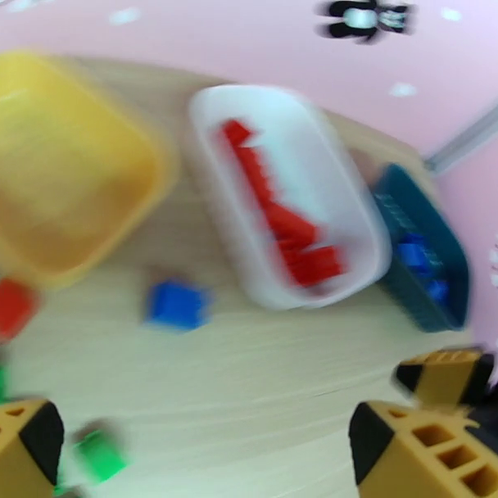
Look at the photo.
Query: If the gripper has to avoid the yellow container at pixel (40, 165), which way should it move vertically in the image, up or down?
Result: down
Query: The yellow container at pixel (40, 165) left of gripper?
Result: yes
Query: To put the yellow container at pixel (40, 165) at the red lego at pixel (8, 308), which way in the frame must it move? Answer with up or down.
Result: down
Query: Camera stays still; the red lego at pixel (8, 308) moves. Right or left to be horizontally centred?
Result: right
